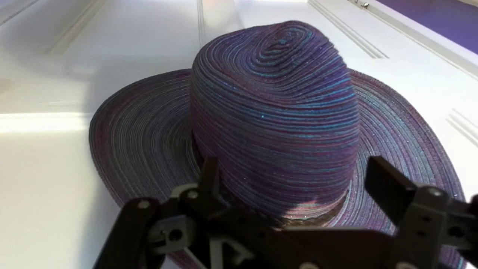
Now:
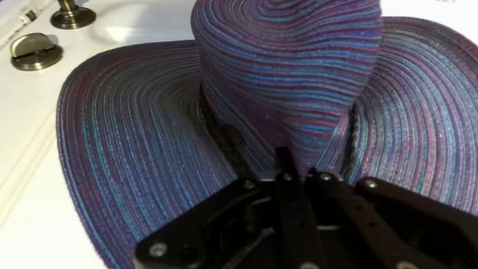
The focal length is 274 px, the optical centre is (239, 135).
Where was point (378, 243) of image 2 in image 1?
on the gripper
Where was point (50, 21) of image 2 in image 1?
out of view
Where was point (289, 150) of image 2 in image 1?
moved
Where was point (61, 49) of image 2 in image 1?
out of view
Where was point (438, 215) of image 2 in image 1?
on the gripper
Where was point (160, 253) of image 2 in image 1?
on the gripper
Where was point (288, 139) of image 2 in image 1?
moved
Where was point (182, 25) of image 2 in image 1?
[91, 102]
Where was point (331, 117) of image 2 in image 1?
moved
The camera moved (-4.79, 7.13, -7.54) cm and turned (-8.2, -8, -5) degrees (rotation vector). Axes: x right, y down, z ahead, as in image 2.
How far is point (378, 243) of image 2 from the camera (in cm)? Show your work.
Same point in image 1: it moves with the camera, so can't triangulate
Estimated depth ≈ 7.7 cm
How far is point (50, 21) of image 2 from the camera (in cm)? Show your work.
Same point in image 1: out of view, so can't triangulate
Estimated depth ≈ 46.4 cm
